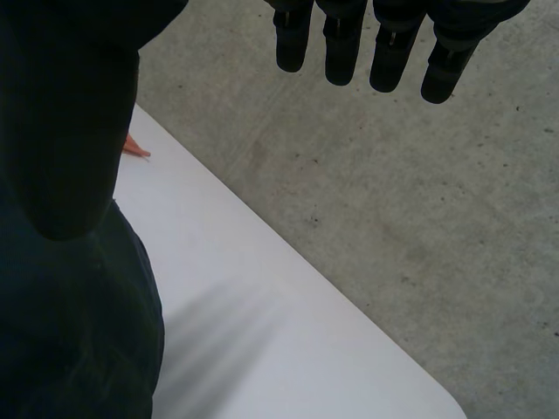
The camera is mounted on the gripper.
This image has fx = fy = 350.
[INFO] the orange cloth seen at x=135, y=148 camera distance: 58.2 cm.
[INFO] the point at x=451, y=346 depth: 63.3 cm.
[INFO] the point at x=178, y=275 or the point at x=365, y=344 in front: The point at x=178, y=275.
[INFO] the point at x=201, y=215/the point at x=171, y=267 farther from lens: The point at x=201, y=215.
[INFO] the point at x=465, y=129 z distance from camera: 58.2 cm.
